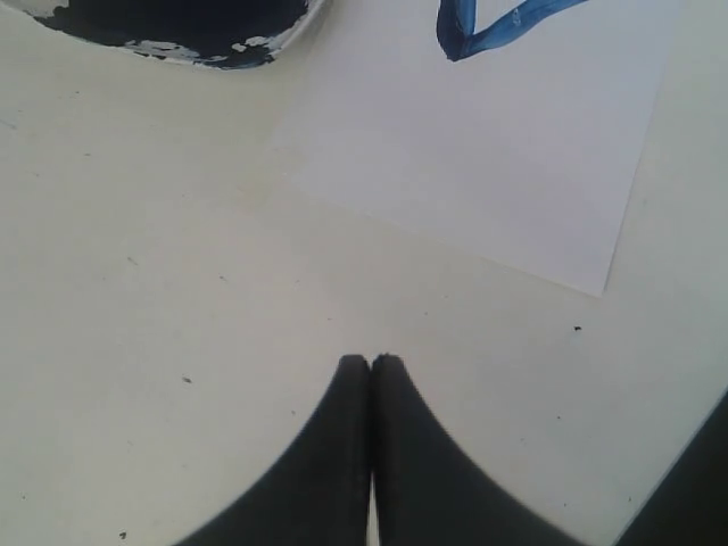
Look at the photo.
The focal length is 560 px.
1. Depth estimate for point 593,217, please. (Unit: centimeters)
About 32.2 centimeters from the camera.
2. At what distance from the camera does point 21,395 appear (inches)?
I'd estimate 12.0 inches.
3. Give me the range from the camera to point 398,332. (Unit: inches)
I'd estimate 12.1 inches.
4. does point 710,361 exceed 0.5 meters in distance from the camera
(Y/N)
N.
